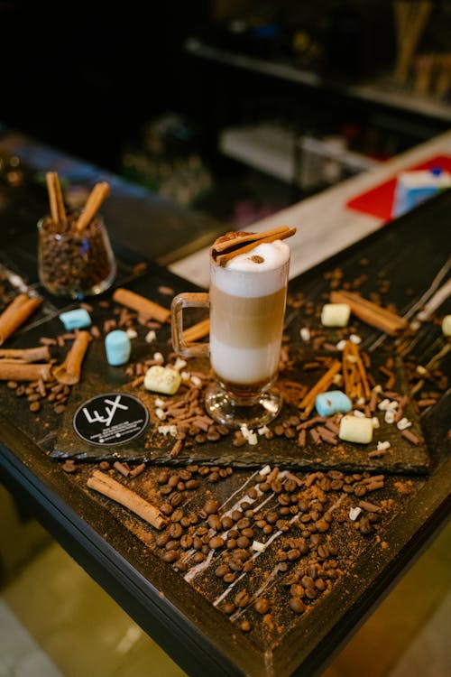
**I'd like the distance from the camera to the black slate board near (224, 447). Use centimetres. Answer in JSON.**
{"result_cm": 75.5}

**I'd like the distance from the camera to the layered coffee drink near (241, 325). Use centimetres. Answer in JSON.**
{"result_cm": 73.1}

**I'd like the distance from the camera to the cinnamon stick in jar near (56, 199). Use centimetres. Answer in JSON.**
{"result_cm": 90.7}

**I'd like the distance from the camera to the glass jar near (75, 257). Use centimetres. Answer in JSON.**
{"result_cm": 90.8}

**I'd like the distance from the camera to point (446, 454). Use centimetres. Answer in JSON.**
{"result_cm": 74.9}

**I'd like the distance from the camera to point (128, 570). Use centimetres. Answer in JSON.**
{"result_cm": 66.8}

